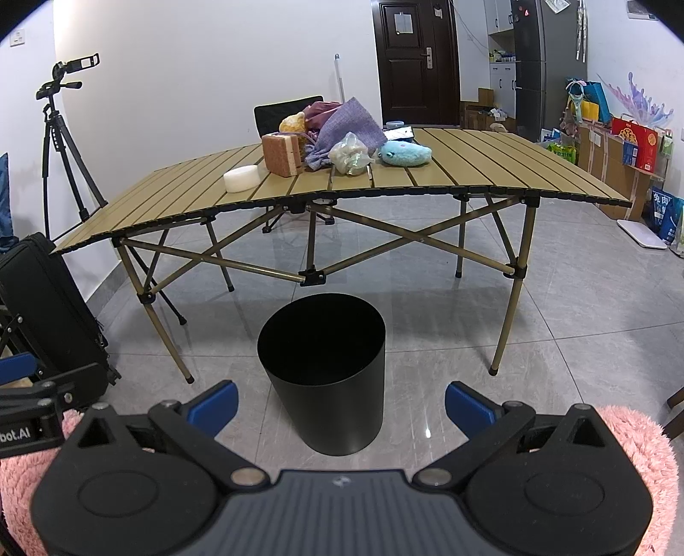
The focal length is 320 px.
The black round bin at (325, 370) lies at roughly 73 cm from the camera.
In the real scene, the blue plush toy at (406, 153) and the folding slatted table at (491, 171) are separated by 15 cm, point to point.
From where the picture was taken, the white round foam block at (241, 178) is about 47 cm away.
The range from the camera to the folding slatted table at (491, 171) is 45 cm.
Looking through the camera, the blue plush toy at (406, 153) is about 46 cm away.
